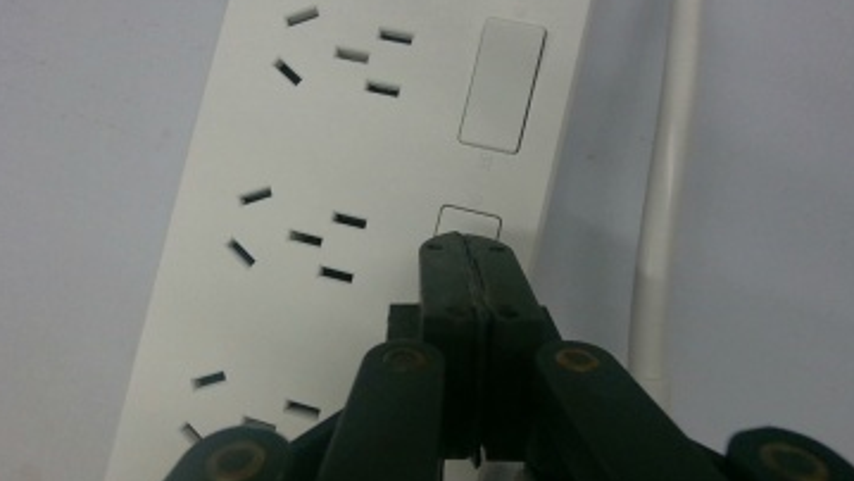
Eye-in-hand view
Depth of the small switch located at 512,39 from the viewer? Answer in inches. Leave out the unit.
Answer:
5
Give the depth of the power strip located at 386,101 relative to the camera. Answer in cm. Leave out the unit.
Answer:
12
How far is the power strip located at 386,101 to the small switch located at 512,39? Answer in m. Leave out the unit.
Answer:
0.03
